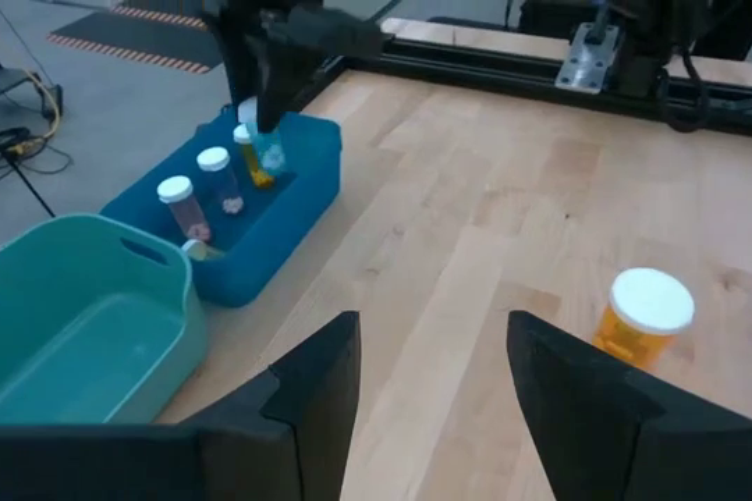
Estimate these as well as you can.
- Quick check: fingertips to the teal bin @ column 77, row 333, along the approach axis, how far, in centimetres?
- about 20.4 centimetres
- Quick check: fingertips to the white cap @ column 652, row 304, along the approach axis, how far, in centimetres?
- about 13.9 centimetres
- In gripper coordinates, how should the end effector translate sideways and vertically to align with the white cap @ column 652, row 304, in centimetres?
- right by 13.9 centimetres / down by 6.1 centimetres
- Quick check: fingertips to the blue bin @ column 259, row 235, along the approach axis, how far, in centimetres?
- about 22.3 centimetres
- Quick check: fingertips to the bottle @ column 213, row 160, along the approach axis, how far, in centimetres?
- about 29.2 centimetres
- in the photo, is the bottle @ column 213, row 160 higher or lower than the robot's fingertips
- higher
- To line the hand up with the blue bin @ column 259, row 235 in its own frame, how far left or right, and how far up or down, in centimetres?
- left by 11.1 centimetres / down by 4.6 centimetres
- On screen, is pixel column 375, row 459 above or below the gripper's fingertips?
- below
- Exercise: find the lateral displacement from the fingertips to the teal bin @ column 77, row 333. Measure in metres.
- left by 0.255 metres
